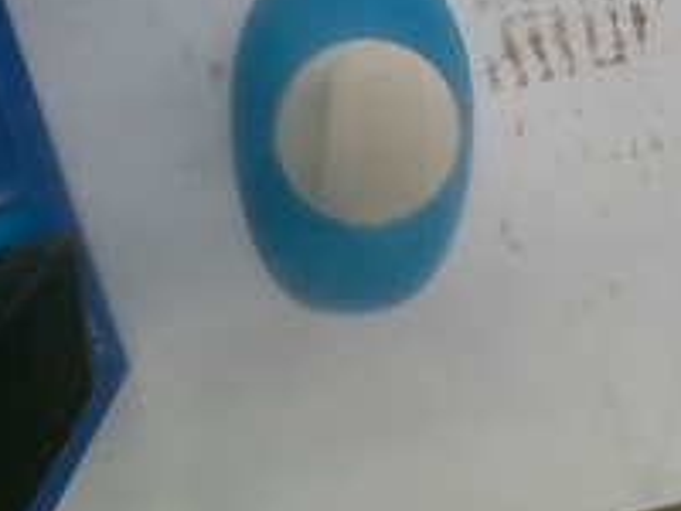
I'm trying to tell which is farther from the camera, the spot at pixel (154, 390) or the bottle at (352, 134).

It's the spot at pixel (154, 390).

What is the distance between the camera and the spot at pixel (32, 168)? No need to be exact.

Looks like 0.27 meters.

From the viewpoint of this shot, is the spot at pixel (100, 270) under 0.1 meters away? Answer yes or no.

No.

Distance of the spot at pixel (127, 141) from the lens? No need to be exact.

Roughly 0.30 meters.

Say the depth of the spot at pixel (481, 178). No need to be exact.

The spot at pixel (481, 178) sits about 0.31 meters away.

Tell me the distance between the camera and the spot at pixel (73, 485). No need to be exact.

I'd say 0.34 meters.

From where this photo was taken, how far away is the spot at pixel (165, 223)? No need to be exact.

The camera is 0.31 meters from the spot at pixel (165, 223).

